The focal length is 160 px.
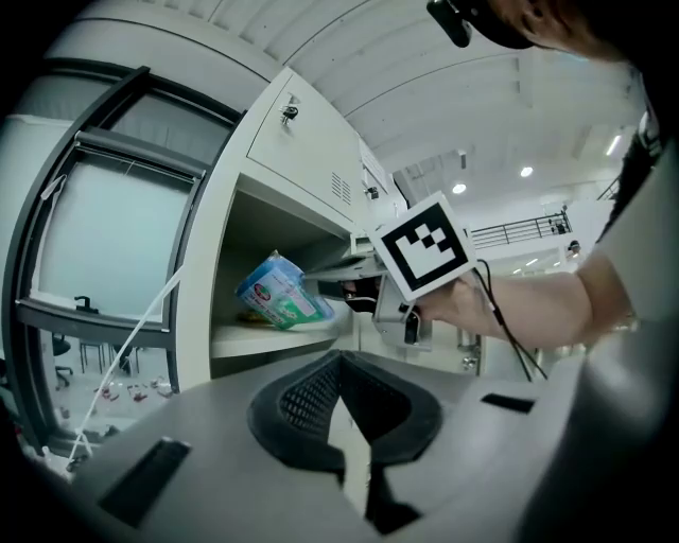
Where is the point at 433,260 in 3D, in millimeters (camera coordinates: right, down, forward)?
(71, -8, 110)

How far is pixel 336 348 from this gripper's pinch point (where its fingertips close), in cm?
26.6

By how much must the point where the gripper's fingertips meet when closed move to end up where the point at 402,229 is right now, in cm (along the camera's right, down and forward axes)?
(3.9, -8.5, 0.3)

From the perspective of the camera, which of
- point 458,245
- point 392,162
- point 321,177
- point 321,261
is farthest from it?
point 392,162

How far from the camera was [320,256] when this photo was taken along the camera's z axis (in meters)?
0.428

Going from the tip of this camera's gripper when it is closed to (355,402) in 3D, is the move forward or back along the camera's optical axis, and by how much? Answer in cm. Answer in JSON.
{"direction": "back", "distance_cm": 2.5}

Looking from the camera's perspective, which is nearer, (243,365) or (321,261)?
(321,261)

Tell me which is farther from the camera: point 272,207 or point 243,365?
point 243,365

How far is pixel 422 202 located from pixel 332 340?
0.339m

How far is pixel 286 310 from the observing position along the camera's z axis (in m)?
0.246

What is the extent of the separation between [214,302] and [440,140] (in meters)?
2.018

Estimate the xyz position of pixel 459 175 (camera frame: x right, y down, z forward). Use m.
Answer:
(3.683, -2.948, 3.783)

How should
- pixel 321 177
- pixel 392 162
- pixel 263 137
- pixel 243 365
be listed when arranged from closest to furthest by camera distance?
pixel 263 137, pixel 321 177, pixel 243 365, pixel 392 162

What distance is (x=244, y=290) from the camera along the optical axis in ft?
0.789

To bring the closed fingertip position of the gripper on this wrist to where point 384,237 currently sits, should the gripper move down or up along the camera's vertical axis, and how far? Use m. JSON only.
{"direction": "up", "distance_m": 0.080}

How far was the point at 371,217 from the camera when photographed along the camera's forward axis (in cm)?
45.0

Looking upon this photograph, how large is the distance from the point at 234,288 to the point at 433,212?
0.583 m

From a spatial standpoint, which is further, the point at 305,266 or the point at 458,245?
the point at 305,266

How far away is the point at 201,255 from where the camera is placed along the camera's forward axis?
4.97 inches

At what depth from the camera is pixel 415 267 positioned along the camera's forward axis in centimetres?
11.7

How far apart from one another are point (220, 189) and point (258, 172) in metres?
0.064

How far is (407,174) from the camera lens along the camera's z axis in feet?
13.038

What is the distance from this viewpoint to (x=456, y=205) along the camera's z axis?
16.035ft

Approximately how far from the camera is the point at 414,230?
0.361 ft

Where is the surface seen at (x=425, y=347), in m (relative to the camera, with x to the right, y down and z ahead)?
(0.105, 0.093, 0.171)

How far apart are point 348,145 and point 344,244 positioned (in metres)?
0.329

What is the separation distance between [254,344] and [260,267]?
111 mm
